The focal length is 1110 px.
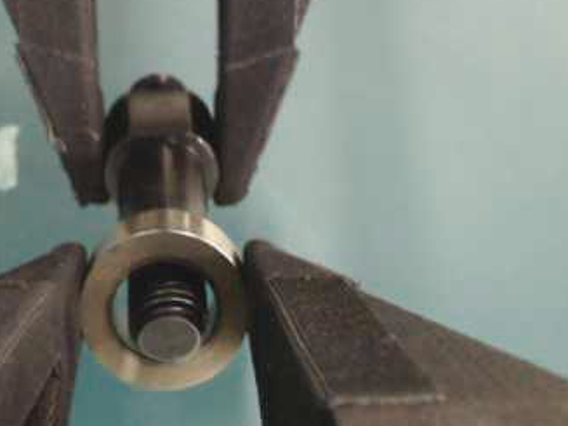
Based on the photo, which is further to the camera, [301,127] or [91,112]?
[301,127]

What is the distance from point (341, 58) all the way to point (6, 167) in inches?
3.58

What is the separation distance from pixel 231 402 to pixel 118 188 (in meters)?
0.102

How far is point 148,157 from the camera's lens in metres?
0.131

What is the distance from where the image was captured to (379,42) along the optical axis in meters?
0.289

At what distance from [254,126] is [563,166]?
166 mm

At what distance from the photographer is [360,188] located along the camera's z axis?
0.878ft

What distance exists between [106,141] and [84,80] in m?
0.012

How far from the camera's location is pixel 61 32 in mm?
123

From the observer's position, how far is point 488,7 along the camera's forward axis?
11.87 inches

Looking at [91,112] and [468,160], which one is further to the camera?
[468,160]

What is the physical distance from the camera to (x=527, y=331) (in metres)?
0.257

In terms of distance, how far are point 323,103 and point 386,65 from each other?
2.1 centimetres

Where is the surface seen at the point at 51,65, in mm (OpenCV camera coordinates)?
(-27, -17, 125)

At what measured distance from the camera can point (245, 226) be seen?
255 mm

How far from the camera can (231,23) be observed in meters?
0.126

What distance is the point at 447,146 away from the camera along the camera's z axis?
0.278 meters

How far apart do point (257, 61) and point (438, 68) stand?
0.549ft

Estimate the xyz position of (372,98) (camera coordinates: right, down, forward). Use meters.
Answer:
(0.022, -0.029, 0.281)

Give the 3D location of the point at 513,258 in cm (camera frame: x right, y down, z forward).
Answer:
(5.4, 1.1, 26.6)
